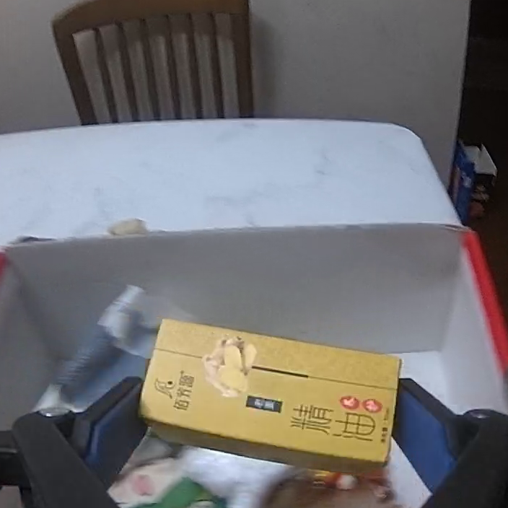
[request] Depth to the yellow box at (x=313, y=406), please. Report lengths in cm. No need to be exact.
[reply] Around 13 cm
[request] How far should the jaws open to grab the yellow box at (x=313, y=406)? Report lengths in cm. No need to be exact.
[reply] Around 3 cm
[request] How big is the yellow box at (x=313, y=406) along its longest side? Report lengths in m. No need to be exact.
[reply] Around 0.06 m
